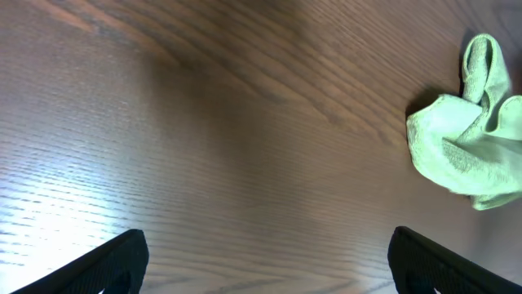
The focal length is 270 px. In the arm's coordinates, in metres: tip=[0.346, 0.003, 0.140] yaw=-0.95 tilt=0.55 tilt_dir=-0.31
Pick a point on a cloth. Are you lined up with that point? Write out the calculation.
Cloth: at (465, 131)
Going straight down, the gripper lands at: (184, 163)
Gap right in the picture ≈ 0.390 m
Gap up in the picture ≈ 0.022 m
Picture right, in the arm's axes = (cos(yaw), sin(yaw)) = (cos(-0.95), sin(-0.95)) = (0.582, -0.813)
Picture up, in the arm's axes = (-sin(yaw), cos(yaw)) = (0.813, 0.582)
Move = gap right * picture right + gap up * picture up = 0.390 * (0.582, -0.813) + 0.022 * (0.813, 0.582) = (0.245, -0.304) m
Target = tip + move = (0.346, 0.003) + (0.245, -0.304) = (0.591, -0.301) m
Distance to move = sqrt(0.245^2 + (-0.304)^2) = 0.390 m
Lined up (within 0.02 m)? 0.390 >= 0.02, so no
